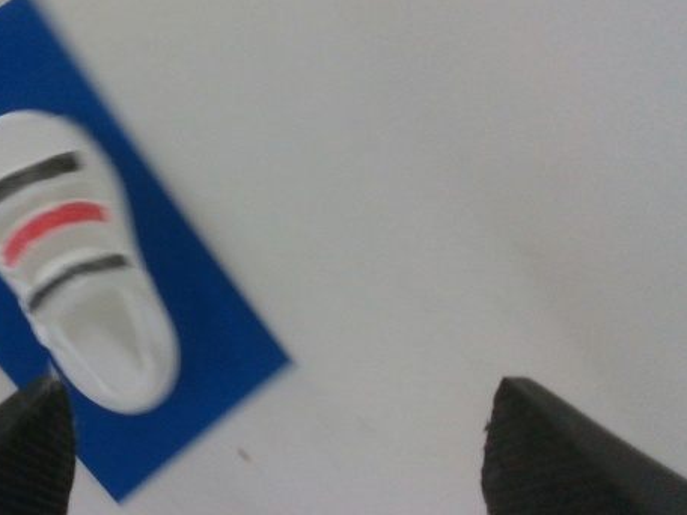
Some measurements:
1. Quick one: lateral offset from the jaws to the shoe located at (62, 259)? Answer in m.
0.076 m to the left, approximately.
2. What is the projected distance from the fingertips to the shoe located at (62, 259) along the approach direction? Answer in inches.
5.5 in.
